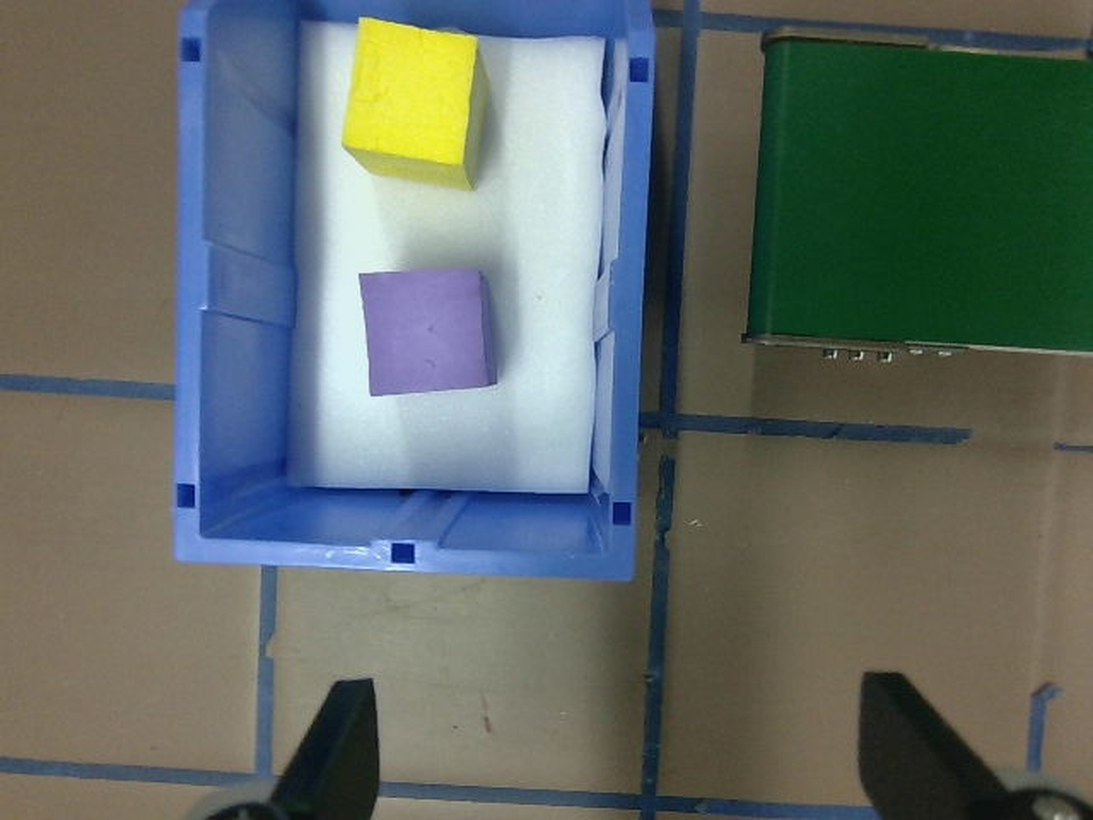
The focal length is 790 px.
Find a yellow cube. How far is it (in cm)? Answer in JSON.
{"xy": [414, 98], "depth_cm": 37.3}
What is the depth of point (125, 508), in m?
0.479
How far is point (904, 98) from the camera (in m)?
0.393
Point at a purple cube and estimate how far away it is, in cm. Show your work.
Location: (427, 330)
Edges: (423, 270), (432, 391)
Apparent size = √((432 − 423)² + (391 − 270)²) = 121 px
Actual size ≈ 5.8 cm
Distance = focal length × actual size ÷ apparent size = 790 × 5.8 ÷ 121 = 37.9 cm
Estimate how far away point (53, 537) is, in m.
0.481
